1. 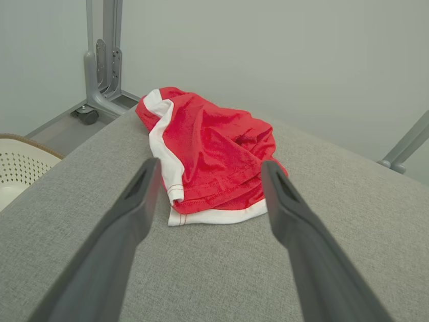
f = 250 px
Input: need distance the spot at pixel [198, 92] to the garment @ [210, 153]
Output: 0.554 m
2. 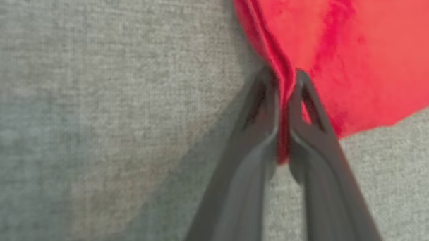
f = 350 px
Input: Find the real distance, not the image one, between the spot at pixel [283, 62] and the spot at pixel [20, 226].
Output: 0.071 m
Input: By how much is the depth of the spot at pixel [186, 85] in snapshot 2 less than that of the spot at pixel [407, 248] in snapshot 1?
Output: 0.236 m
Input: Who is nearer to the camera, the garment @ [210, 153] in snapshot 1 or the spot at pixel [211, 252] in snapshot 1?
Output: The spot at pixel [211, 252] in snapshot 1
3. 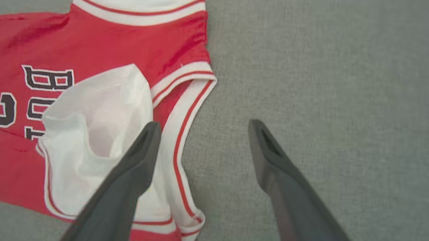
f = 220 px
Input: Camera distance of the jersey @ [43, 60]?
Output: 0.224 m
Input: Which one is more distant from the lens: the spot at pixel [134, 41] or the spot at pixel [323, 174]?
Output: The spot at pixel [134, 41]
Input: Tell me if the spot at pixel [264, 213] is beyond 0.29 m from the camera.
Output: Nope
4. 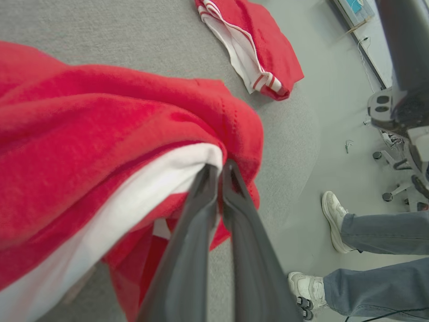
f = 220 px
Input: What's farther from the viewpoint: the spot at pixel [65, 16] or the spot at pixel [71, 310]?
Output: The spot at pixel [65, 16]
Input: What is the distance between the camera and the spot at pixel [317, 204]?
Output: 1.020 m
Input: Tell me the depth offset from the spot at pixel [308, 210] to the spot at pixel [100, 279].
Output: -0.827 m
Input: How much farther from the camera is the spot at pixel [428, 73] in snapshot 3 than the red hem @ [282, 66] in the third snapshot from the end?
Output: 0.092 m
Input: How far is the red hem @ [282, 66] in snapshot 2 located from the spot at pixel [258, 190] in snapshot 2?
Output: 0.039 m
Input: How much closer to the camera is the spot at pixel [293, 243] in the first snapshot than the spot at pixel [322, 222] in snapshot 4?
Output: 0.932 m
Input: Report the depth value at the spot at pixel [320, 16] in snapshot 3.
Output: 0.213 m
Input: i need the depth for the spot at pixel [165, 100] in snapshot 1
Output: 0.349 m
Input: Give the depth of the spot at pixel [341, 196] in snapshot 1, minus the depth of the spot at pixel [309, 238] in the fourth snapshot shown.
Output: -0.543 m
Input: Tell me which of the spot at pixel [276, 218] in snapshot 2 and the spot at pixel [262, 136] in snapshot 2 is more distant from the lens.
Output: The spot at pixel [276, 218] in snapshot 2
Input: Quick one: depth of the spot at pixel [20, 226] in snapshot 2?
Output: 0.081 m
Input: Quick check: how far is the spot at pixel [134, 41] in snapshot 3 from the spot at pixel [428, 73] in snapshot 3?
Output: 0.259 m
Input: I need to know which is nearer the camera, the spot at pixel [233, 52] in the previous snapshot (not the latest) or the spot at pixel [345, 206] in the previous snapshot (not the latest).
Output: The spot at pixel [345, 206] in the previous snapshot (not the latest)
